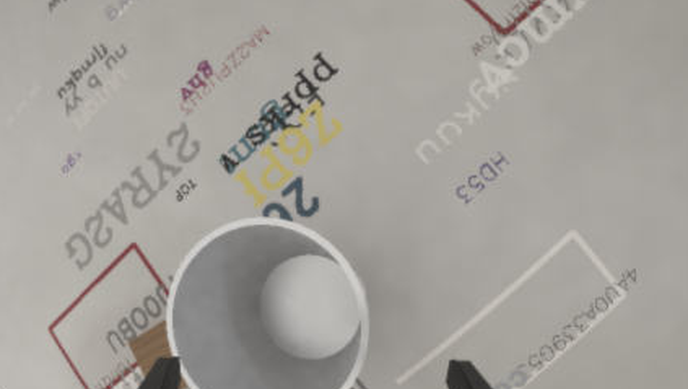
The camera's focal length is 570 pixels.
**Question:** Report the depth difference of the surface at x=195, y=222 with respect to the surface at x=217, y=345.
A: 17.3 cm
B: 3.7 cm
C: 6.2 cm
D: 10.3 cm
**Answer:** C

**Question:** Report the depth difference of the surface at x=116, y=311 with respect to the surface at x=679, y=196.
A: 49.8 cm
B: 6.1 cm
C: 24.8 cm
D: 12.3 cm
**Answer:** B

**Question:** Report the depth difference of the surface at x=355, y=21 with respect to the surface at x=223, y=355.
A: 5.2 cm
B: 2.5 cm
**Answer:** A

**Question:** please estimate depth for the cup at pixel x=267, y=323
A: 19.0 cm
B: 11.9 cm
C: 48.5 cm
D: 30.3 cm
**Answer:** D

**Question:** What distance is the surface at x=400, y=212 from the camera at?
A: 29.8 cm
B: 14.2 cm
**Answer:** A

